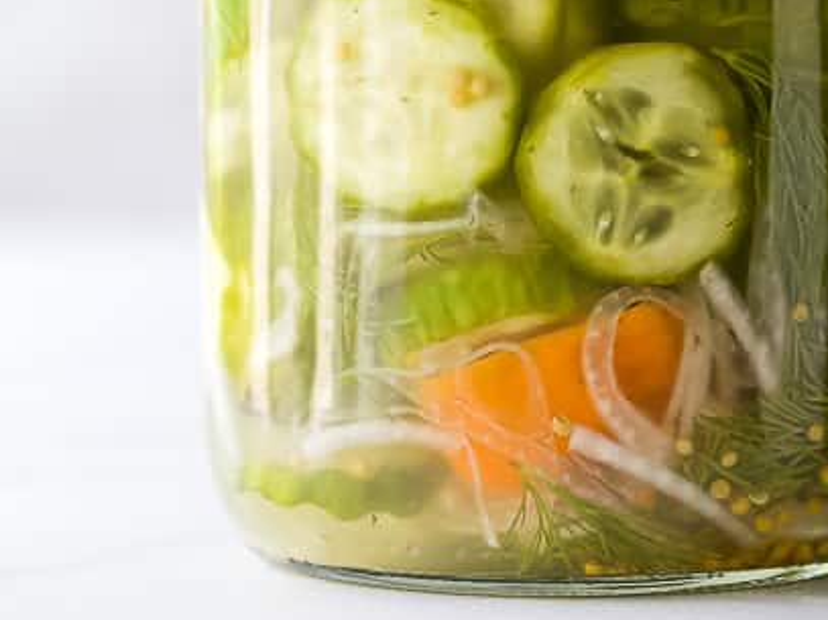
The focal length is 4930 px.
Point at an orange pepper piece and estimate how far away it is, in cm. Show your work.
Pixel: (558, 385)
Edges: (438, 425), (682, 338)
Span in the image = sqrt((682 - 438)^2 + (425 - 338)^2) = 259 px
Physical span ≈ 3.4 cm
Distance from the camera = focal length * physical span / span in the image = 4930 * 3.4 / 259 = 64.7 cm
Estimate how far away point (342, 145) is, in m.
0.652
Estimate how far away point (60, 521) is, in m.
0.715
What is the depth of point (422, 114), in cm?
64.6
